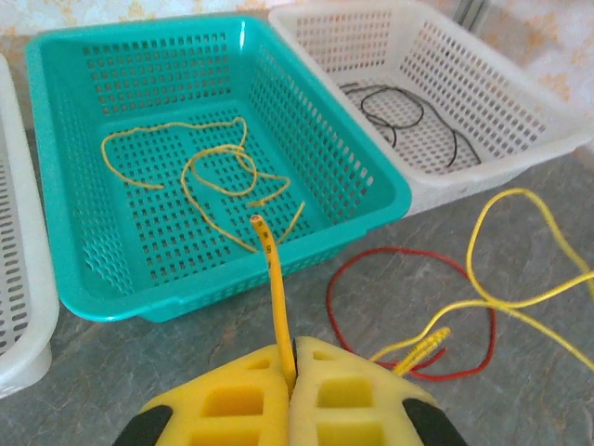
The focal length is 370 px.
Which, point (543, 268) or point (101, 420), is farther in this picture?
point (543, 268)

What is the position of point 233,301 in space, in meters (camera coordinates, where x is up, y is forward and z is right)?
(-0.071, 0.335, -0.054)

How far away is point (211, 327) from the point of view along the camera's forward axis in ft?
1.04

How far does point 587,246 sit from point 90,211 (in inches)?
20.97

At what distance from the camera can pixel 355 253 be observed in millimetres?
384

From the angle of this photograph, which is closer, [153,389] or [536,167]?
[153,389]

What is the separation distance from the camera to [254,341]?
31.5 cm

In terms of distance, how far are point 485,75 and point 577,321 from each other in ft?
1.05

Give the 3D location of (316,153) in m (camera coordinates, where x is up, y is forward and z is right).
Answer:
(0.075, 0.389, 0.025)

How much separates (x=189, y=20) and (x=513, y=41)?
0.54m

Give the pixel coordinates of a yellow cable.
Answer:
[274, 288]

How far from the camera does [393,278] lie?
37.0cm

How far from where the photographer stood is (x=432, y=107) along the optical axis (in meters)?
0.55

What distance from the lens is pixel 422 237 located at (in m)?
0.41

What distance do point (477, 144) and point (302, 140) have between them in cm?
26.2

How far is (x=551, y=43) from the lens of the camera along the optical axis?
1.875 feet

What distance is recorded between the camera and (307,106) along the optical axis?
39.0 centimetres

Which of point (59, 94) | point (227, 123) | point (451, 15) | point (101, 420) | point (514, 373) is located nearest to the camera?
point (101, 420)
